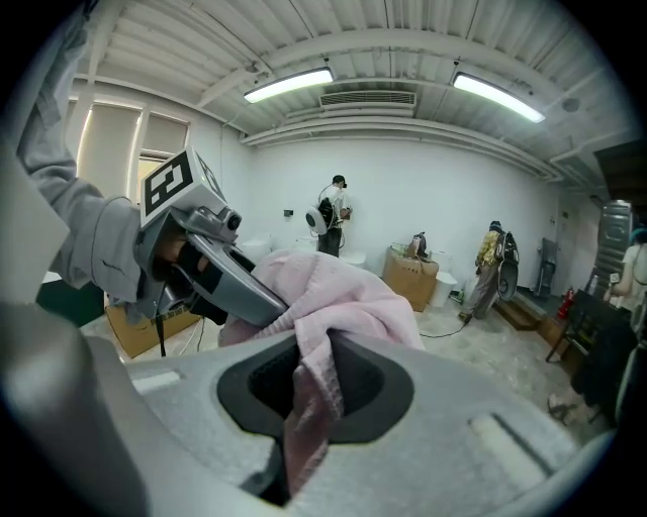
| spatial distance the spot at column 348, row 163 to the spot at column 335, row 164 (metres) | 0.2 |
| the spot at column 385, row 140–the spot at column 207, row 342 distance (metres) | 3.5 |
| the spot at column 348, row 163 depth estimate (metres) | 2.4 |
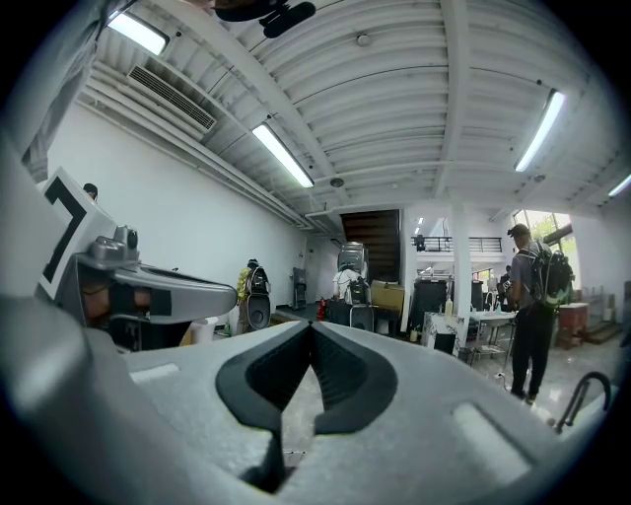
| spatial distance the spot at column 335, row 232 to the spot at column 338, row 194 (metres) | 2.0 |
| the spot at column 341, row 116–the spot at column 344, row 202 distance (metres) | 1.7 |
| the spot at column 338, row 194 depth estimate (metres) | 2.7 |
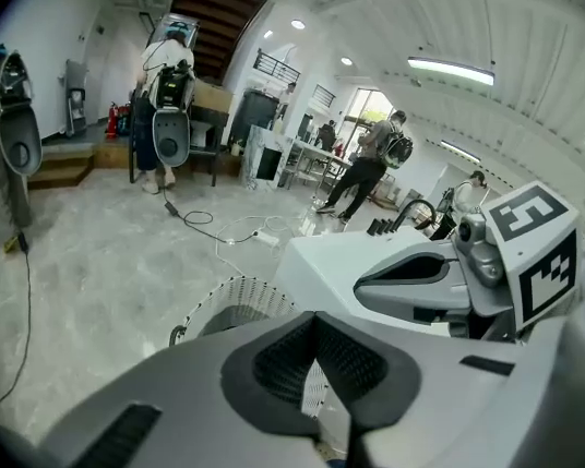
| spatial distance the spot at column 231, row 301 to the spot at column 242, row 277 (metres) | 0.1 |
| the spot at column 313, row 193–the spot at column 450, row 308 distance (metres) | 3.1 |
| the spot at column 230, row 162 depth estimate (metres) | 2.3 |
